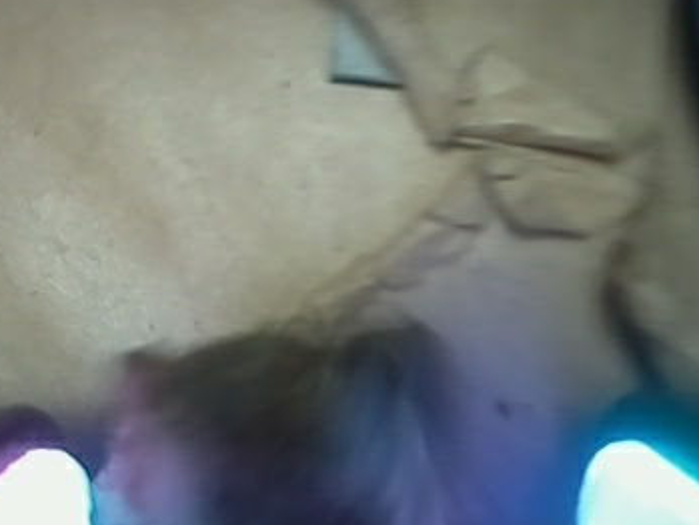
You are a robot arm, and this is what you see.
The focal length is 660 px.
- Need depth of pixel (161, 307) from the camera. Measure in mm. Answer in JSON.
- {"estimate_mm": 72}
- What's the distance from my viewpoint to pixel (551, 101) in mm? Answer in JSON.
- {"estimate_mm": 73}
- Please tell me the depth of pixel (421, 303) as seen from the camera. Measure in mm. Answer in JSON.
- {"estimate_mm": 73}
- how far is it pixel (601, 273) to pixel (421, 105)
Measure in mm. Answer in JSON.
- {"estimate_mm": 27}
- Give me the range from the camera to pixel (601, 273). Measure in mm. Answer in JSON.
- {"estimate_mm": 73}
- Is pixel (491, 191) out past 31 mm from the camera? Answer in JSON.
- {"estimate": true}
- Estimate the camera's range to pixel (635, 99). Measure in mm. Answer in JSON.
- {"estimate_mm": 74}
- Distance between pixel (161, 307) and pixel (421, 303) please
Measure in mm. Answer in JSON.
- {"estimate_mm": 28}
